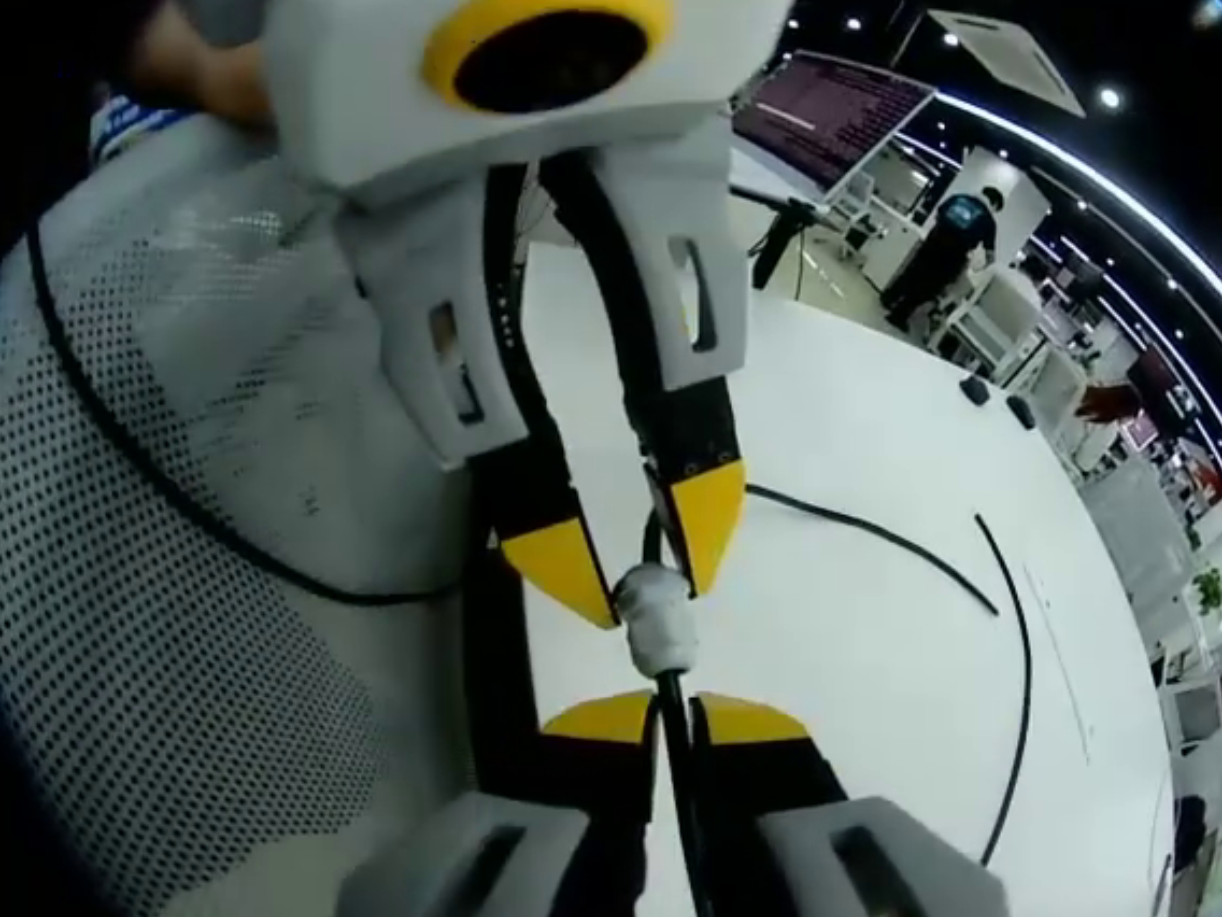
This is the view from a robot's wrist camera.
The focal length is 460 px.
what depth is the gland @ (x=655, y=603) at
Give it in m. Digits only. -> 0.119
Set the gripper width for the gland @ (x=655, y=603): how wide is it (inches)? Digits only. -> 0.7
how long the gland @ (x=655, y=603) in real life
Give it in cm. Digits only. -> 3.1
